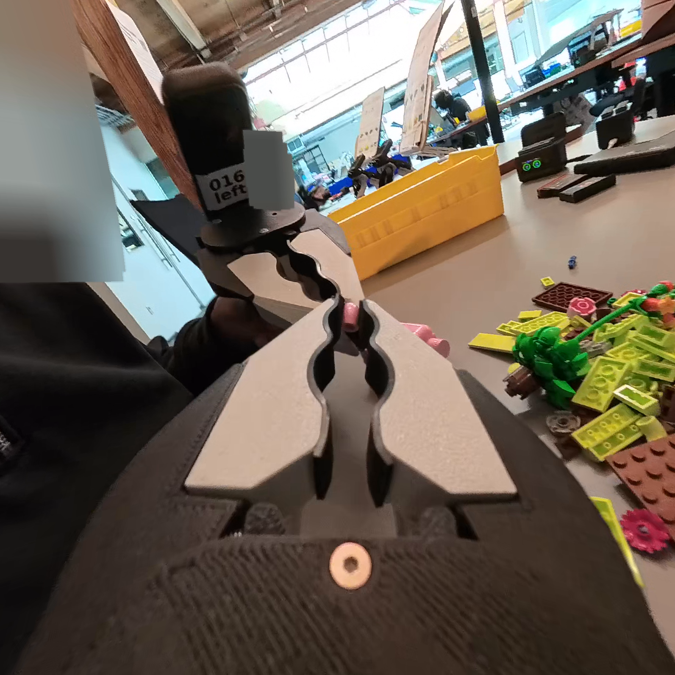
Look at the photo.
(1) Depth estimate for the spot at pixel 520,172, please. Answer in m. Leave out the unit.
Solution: 0.626
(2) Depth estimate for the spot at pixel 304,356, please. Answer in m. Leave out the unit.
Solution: 0.099
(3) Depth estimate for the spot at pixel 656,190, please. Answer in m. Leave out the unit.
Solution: 0.366
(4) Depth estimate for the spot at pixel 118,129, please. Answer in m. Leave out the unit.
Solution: 4.958
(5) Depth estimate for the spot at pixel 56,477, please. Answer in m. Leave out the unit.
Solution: 0.194
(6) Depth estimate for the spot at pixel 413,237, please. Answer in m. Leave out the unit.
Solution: 0.537
